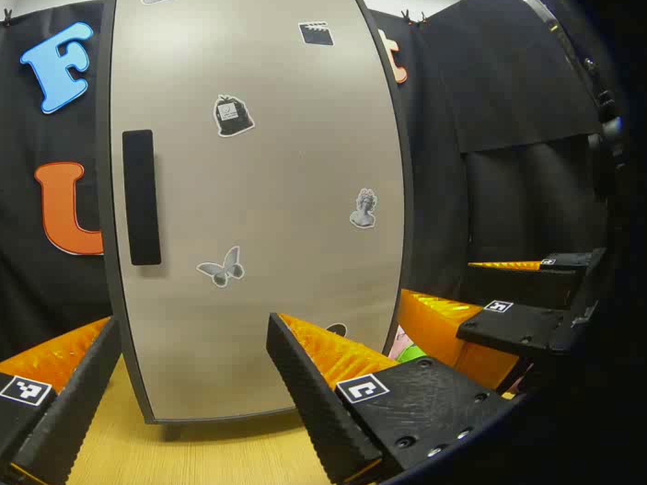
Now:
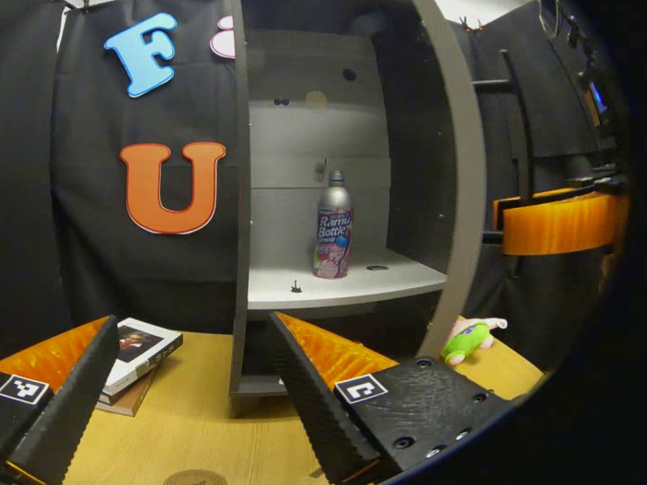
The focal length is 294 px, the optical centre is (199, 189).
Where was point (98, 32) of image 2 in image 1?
[15, 46]
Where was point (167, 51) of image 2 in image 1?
[82, 63]
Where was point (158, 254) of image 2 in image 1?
[78, 276]
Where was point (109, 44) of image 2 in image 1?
[25, 59]
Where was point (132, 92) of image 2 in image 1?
[46, 108]
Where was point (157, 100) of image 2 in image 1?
[70, 116]
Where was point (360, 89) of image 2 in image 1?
hidden
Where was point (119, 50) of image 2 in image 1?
[34, 64]
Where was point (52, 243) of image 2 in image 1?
out of view
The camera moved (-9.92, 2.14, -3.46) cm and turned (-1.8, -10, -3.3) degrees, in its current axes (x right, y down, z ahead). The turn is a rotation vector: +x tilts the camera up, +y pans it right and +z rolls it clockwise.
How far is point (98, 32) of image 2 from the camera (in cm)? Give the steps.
Match in image 1: (15, 46)
Lens distortion: too large to triangulate
Depth ~ 91.1 cm
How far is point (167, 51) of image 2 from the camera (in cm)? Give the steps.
Match in image 1: (82, 63)
Lens distortion: too large to triangulate
Depth ~ 87.3 cm
